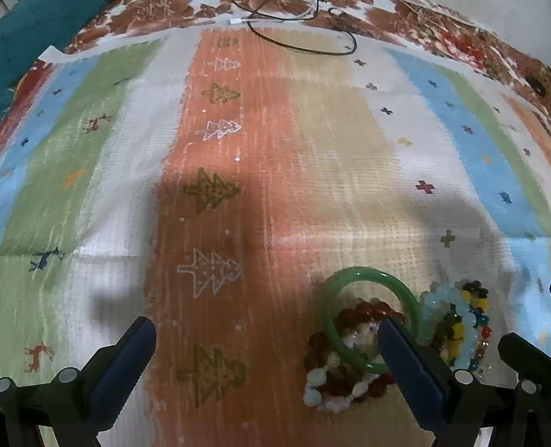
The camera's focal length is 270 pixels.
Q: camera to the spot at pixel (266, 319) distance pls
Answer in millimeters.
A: About 162 millimetres.
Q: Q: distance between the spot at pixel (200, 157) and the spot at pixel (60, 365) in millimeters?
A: About 197 millimetres.
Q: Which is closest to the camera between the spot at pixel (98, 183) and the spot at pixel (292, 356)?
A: The spot at pixel (292, 356).
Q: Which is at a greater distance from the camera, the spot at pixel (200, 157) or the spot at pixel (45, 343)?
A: The spot at pixel (200, 157).
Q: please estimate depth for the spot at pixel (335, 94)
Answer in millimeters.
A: About 288 millimetres.
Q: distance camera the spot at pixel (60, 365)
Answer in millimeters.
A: About 123 millimetres.
